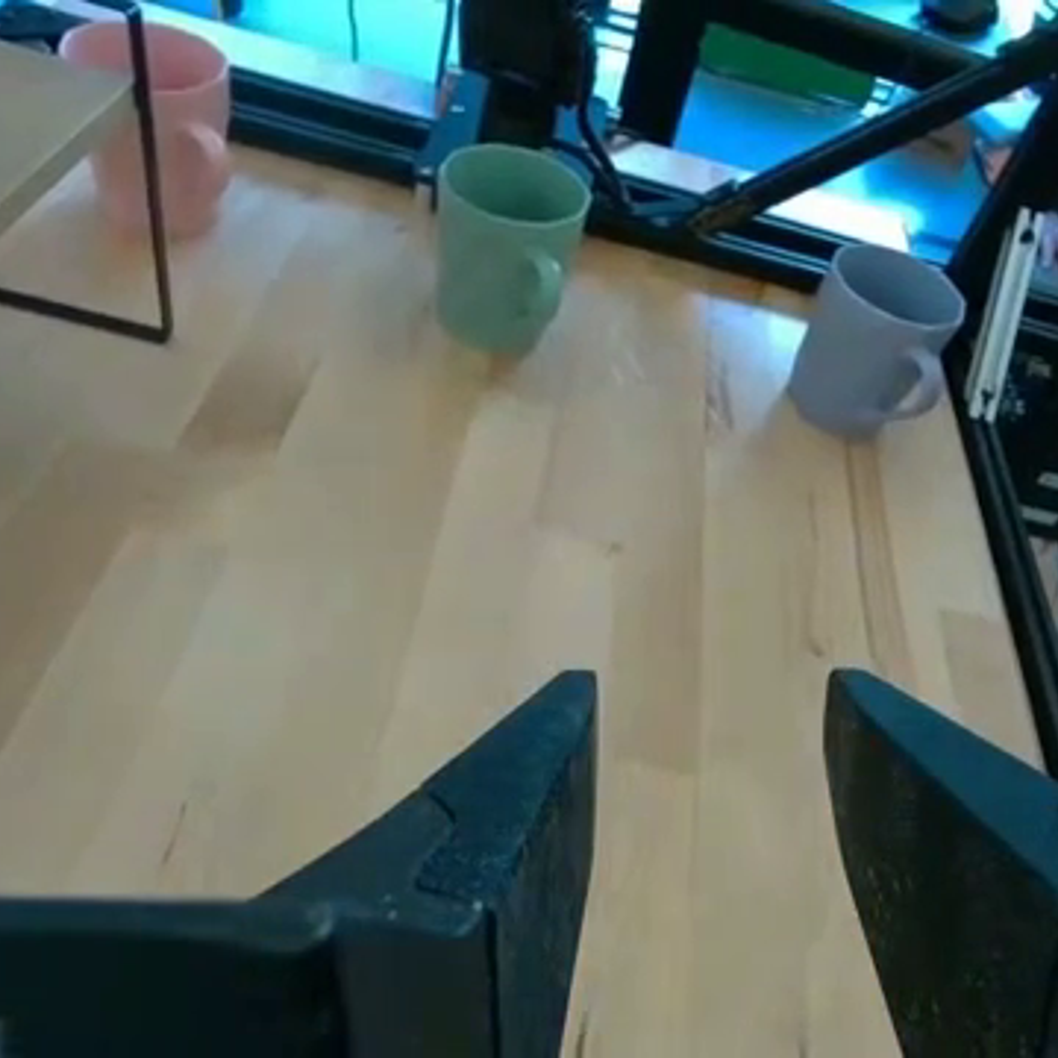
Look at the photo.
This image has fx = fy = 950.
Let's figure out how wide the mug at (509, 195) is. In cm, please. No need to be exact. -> 8 cm
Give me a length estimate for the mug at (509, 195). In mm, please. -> 123 mm
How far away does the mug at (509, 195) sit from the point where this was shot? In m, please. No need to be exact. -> 0.59 m
